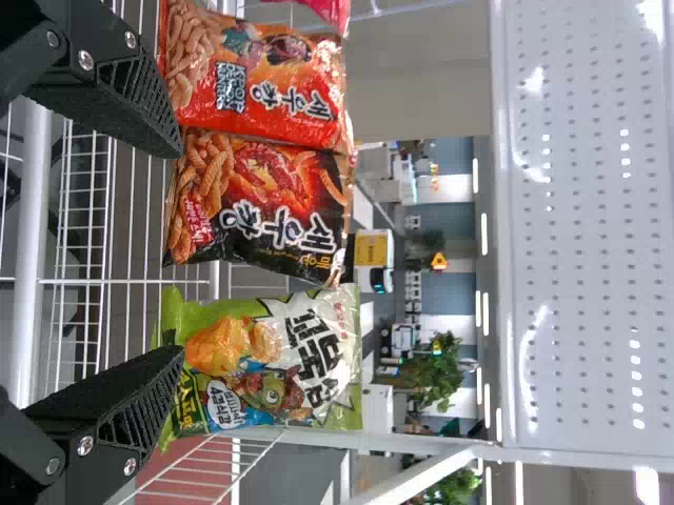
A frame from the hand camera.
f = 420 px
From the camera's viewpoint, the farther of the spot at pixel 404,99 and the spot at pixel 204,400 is the spot at pixel 404,99.
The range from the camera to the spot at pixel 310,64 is 18.3 inches.
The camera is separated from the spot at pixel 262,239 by 17.8 inches.
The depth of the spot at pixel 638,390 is 16.5 inches.
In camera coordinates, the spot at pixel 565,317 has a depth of 17.3 inches.
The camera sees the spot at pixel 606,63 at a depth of 17.8 inches.
